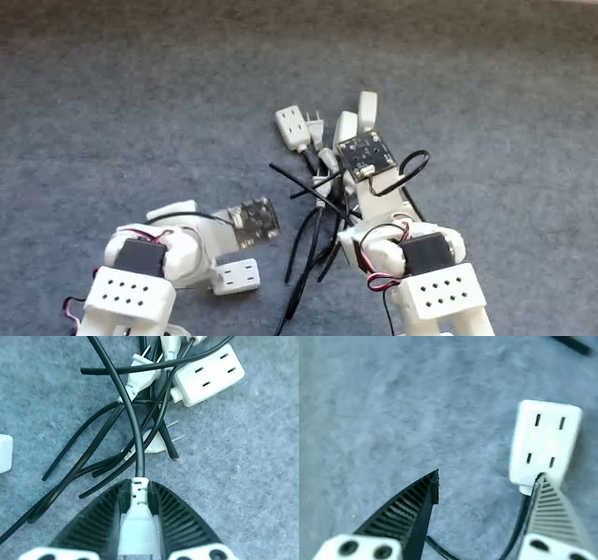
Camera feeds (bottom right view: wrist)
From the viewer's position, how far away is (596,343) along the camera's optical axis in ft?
0.372

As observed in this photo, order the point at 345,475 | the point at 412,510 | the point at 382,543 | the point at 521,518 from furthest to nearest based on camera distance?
the point at 345,475, the point at 521,518, the point at 412,510, the point at 382,543

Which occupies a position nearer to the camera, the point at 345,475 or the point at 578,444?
the point at 578,444

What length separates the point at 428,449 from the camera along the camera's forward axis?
16.6 centimetres

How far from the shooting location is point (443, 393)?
0.499 feet

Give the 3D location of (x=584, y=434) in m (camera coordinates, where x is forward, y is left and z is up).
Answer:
(0.124, -0.080, 0.008)

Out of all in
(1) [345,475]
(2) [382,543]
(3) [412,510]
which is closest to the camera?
(2) [382,543]

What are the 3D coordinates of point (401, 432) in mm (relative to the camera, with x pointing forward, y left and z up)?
(172, 38, 12)

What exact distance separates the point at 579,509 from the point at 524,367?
95 mm

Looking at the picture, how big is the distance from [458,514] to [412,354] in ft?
0.415

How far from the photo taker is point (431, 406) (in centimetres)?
15.8

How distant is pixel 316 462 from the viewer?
0.218m

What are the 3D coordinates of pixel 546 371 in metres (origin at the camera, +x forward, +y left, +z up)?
(0.125, -0.058, 0.045)

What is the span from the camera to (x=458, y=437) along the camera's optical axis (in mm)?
155

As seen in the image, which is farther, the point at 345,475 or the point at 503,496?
the point at 345,475

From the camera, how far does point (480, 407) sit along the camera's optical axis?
14.4cm

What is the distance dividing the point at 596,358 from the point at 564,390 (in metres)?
0.023

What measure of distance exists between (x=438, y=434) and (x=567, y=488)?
94mm

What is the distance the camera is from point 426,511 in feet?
0.361

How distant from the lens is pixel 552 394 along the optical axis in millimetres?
127

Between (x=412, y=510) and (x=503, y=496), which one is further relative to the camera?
(x=503, y=496)

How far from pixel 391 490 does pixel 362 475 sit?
0.109ft

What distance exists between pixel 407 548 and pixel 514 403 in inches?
4.10
